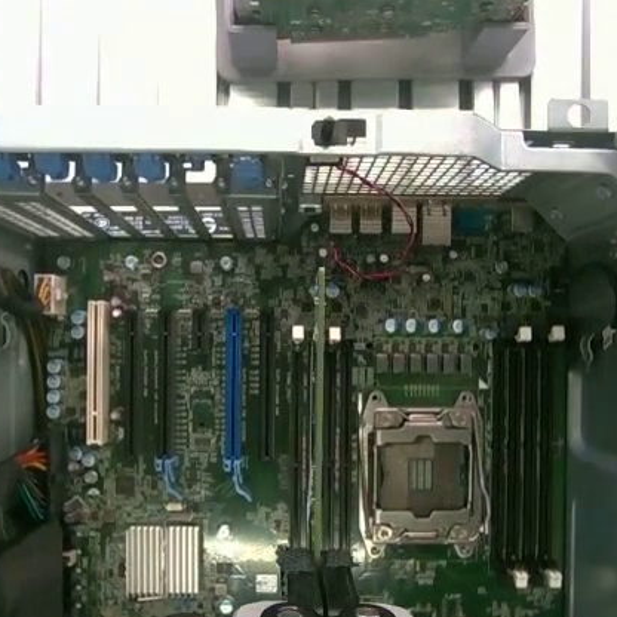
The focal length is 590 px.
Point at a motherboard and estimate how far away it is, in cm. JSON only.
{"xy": [260, 398], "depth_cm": 35.8}
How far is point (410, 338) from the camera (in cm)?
36.2
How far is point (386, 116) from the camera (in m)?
0.212
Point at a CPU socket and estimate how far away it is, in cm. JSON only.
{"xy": [424, 494], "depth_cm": 36.0}
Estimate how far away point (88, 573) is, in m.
0.359
